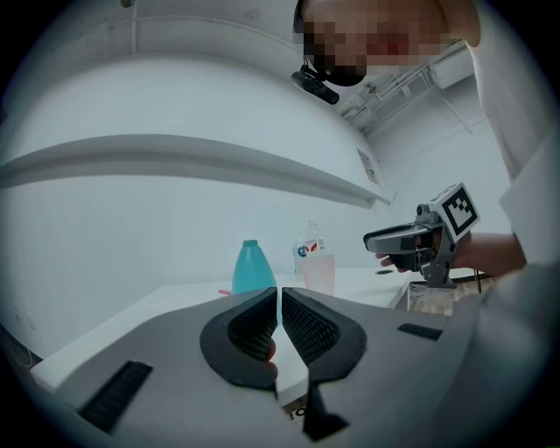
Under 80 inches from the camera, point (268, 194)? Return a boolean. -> true
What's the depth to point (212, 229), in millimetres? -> Around 656 millimetres.
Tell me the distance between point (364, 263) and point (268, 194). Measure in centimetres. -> roughly 120.9 centimetres
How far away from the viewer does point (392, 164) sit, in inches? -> The depth is 70.4 inches.
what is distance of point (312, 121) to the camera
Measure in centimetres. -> It's roughly 119.7 centimetres from the lens.
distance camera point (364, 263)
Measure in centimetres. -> Somewhere near 125.1 centimetres.
